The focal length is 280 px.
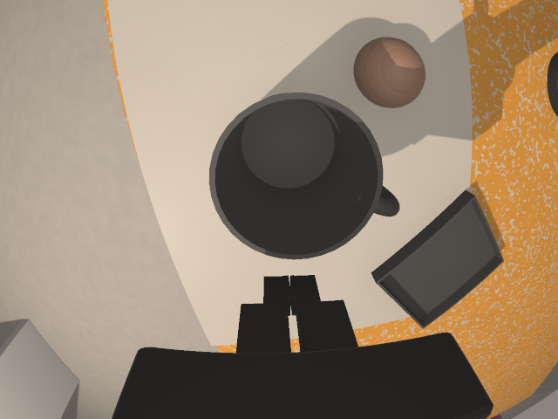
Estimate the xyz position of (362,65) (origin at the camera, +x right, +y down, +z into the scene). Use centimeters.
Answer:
(5.9, -10.2, 17.5)

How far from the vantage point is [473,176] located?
25.1cm

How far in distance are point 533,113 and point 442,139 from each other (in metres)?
0.15

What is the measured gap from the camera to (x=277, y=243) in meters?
0.16

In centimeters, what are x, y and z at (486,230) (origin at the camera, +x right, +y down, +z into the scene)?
(24.3, 2.5, 26.6)

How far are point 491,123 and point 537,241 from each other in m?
0.22

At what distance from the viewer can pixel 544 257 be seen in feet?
0.99

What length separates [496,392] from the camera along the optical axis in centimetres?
48.8

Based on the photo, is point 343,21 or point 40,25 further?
point 40,25

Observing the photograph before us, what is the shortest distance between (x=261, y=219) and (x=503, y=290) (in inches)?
15.73

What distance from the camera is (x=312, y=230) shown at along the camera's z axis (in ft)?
0.56

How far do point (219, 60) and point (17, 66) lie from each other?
1197mm

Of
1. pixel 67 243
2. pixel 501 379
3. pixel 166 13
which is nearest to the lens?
pixel 166 13

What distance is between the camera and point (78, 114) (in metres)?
0.78

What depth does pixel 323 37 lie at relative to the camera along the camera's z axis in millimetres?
201

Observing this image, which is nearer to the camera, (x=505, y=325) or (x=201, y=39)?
(x=201, y=39)

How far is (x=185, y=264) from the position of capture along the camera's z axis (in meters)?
0.29
